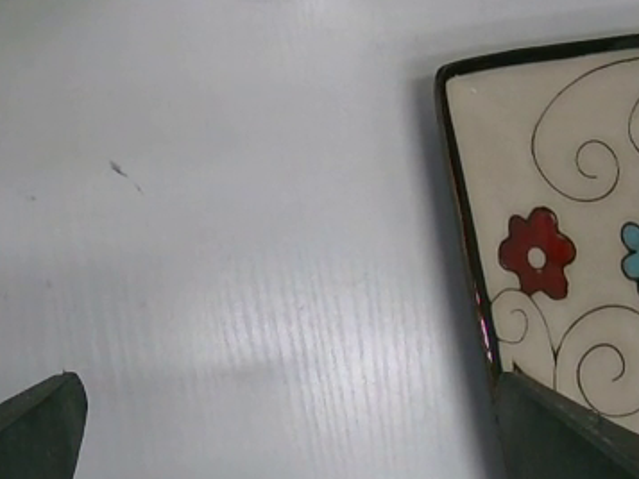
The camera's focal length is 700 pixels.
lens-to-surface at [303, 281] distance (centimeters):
27.7
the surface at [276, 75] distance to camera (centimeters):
28.8
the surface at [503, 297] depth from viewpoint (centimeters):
27.7
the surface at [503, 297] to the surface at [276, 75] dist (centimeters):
12.6
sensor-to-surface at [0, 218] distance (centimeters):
25.5
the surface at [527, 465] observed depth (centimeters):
12.8
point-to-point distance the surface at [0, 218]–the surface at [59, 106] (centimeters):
4.8
